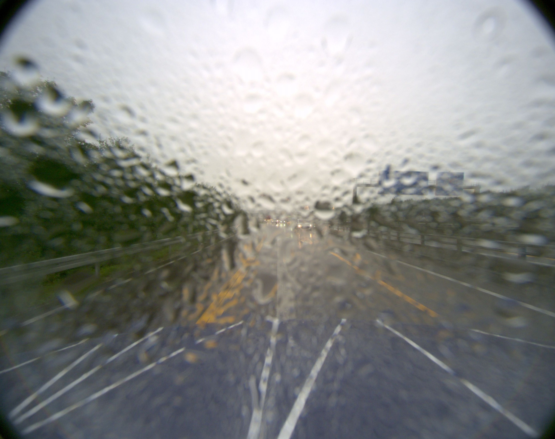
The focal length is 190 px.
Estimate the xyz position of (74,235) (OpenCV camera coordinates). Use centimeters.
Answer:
(-850, 57, 811)

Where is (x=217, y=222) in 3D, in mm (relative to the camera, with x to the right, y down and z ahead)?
(-9372, 129, 29880)

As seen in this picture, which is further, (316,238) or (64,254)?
(316,238)

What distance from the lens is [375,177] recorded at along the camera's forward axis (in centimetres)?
3505

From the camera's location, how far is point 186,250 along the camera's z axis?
1136 cm

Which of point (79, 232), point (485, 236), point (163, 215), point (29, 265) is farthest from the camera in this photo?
point (163, 215)

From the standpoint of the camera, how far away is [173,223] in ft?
57.8

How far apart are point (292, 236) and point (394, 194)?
2589cm

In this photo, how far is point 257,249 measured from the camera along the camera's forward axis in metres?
11.1

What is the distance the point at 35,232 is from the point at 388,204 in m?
88.3

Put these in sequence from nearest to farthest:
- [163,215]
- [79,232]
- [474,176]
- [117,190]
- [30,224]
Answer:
[30,224]
[79,232]
[117,190]
[163,215]
[474,176]

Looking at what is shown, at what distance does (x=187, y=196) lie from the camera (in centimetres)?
2188

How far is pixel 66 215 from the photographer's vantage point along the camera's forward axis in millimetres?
8089

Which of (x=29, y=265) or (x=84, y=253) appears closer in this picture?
(x=29, y=265)

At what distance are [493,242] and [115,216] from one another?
21.8 meters

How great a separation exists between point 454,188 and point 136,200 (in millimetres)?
46753

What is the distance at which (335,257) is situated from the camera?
28.4 feet

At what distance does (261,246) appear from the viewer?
40.0 feet

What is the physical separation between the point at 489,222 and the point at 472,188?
839 cm

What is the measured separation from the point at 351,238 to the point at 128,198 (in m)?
15.7

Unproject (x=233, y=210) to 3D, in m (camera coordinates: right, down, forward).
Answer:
(-11.22, -2.66, 48.16)

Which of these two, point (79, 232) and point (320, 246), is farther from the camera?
point (320, 246)

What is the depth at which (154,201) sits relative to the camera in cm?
1419
